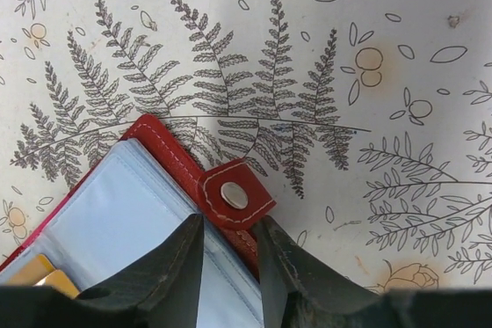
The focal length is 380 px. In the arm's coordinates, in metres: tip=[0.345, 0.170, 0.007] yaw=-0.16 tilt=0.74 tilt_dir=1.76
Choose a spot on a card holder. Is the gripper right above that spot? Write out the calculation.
Card holder: pixel (128, 204)
Spot straight below the gripper: (230, 224)
Offset right in the picture ≈ -0.047 m
Offset up in the picture ≈ 0.004 m
Picture right, in the arm's axes = (cos(yaw), sin(yaw)) = (cos(-0.16), sin(-0.16)) = (0.987, -0.159)
Picture up, in the arm's axes = (-sin(yaw), cos(yaw)) = (0.159, 0.987)
Move = offset right × picture right + offset up × picture up = -0.047 × (0.987, -0.159) + 0.004 × (0.159, 0.987) = (-0.046, 0.011) m
Target = tip + move = (0.345, 0.170) + (-0.046, 0.011) = (0.299, 0.181) m
Distance to move = √((-0.046)² + 0.011²) = 0.047 m
Lined up (within 0.02 m)? 0.047 ≥ 0.02, so no
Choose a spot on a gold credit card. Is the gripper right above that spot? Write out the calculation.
Gold credit card: pixel (38, 267)
Spot straight below the gripper: (230, 224)
Offset right in the picture ≈ -0.098 m
Offset up in the picture ≈ -0.032 m
Picture right, in the arm's axes = (cos(yaw), sin(yaw)) = (cos(-0.16), sin(-0.16)) = (0.987, -0.159)
Picture up, in the arm's axes = (-sin(yaw), cos(yaw)) = (0.159, 0.987)
Move = offset right × picture right + offset up × picture up = -0.098 × (0.987, -0.159) + (-0.032) × (0.159, 0.987) = (-0.102, -0.016) m
Target = tip + move = (0.345, 0.170) + (-0.102, -0.016) = (0.243, 0.154) m
Distance to move = √((-0.102)² + (-0.016)²) = 0.103 m
Lined up (within 0.02 m)? 0.103 ≥ 0.02, so no
